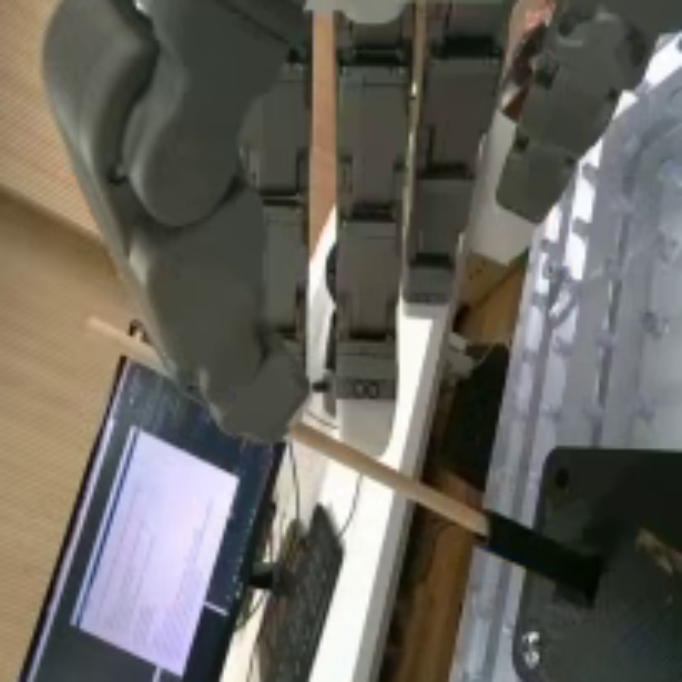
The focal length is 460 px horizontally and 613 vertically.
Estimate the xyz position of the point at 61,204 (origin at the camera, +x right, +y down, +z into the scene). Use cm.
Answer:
(-136.1, -50.2, 221.5)

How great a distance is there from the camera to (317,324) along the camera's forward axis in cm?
96.7

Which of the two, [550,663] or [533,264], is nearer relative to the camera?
[550,663]

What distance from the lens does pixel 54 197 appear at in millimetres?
2210

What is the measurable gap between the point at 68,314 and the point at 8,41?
3.404 ft

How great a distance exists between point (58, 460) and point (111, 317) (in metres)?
0.590

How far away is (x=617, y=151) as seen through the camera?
226mm

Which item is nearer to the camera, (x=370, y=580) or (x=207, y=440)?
(x=370, y=580)

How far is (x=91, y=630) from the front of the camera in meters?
0.798

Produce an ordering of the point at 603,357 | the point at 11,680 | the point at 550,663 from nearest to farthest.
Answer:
the point at 550,663
the point at 603,357
the point at 11,680

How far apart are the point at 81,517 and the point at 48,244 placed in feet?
6.471

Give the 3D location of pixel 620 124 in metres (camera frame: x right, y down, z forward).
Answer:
(0.143, -0.084, 0.229)

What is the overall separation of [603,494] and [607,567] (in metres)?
0.019

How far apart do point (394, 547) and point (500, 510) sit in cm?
31.0

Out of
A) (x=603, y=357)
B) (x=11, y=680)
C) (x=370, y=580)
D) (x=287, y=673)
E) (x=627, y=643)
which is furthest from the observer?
(x=11, y=680)

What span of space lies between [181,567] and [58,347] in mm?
1925

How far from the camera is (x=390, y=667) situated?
71.19 inches

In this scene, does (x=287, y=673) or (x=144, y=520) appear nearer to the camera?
(x=287, y=673)

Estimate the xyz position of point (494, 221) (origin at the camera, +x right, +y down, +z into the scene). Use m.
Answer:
(0.215, -0.127, 0.636)

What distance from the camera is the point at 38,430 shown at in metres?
2.267

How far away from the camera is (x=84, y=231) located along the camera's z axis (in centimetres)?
227.5

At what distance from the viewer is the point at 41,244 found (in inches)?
92.61

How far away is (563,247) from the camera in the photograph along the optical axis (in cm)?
24.3
